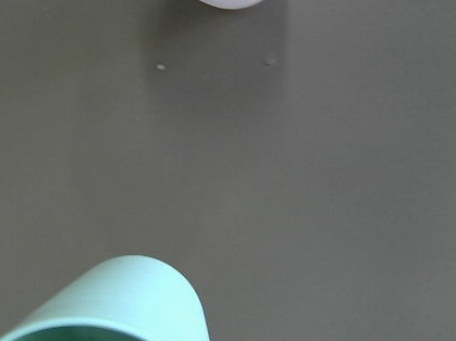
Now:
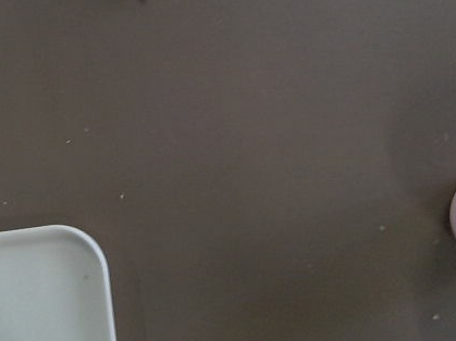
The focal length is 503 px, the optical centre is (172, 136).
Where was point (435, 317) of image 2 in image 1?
[160, 67]
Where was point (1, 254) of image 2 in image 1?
out of view
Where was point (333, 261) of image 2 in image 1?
[68, 2]
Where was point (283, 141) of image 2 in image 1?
out of view
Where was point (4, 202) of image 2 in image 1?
out of view
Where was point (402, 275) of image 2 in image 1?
[133, 19]
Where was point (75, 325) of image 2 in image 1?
out of view
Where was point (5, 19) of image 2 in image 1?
out of view
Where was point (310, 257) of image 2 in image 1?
out of view
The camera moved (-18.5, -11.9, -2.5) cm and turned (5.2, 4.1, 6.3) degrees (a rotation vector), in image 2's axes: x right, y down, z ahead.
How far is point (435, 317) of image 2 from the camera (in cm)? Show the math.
In image 1: (160, 67)
Lens distortion: small
With the camera's turn undone = (160, 67) rotated by (-5.2, -4.1, -6.3) degrees = (119, 116)
Shift in x = 119 - 435 = -316 px
Pixels from centre = 119 - 172 = -53 px
Depth = (focal length * move right - pixels from centre * move ahead) / shift = (503 * (-18.5) - (-53) * (-2.5)) / (-316) = (-9305.5 - 132.5) / (-316) = -9438 / (-316) = 29.9 cm
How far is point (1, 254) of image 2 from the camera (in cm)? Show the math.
In image 1: out of view, so can't triangulate
Depth: about 34.8 cm
